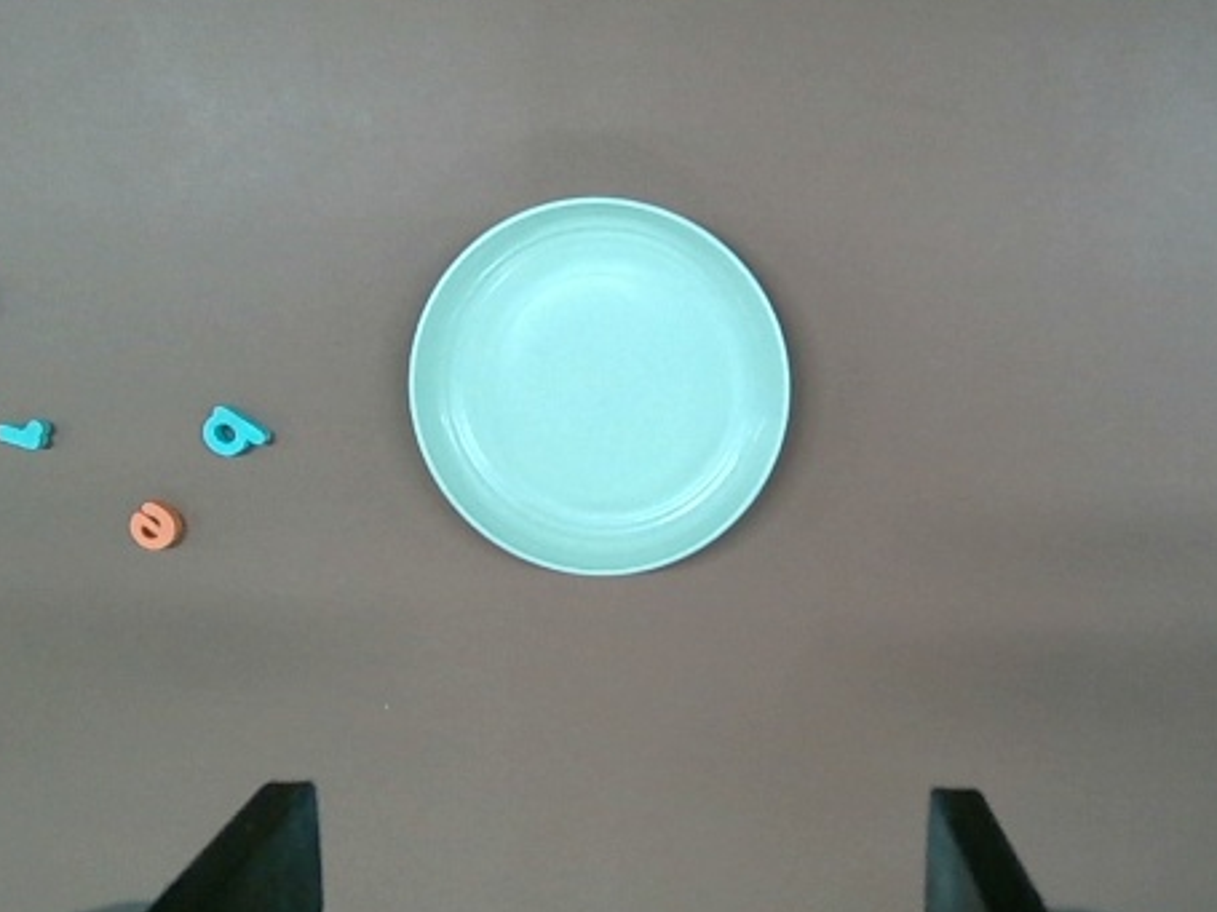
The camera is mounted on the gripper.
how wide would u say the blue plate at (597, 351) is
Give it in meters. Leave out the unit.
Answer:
0.198
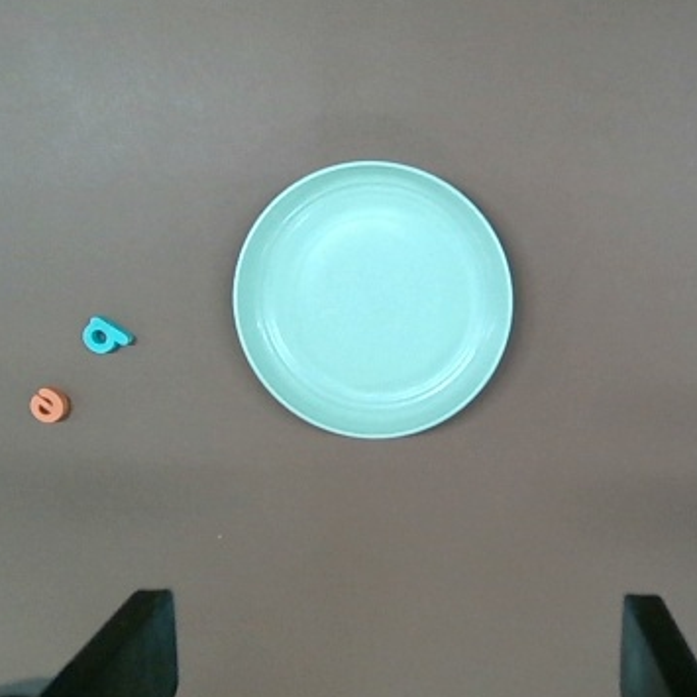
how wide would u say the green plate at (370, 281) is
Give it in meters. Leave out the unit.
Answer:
0.198
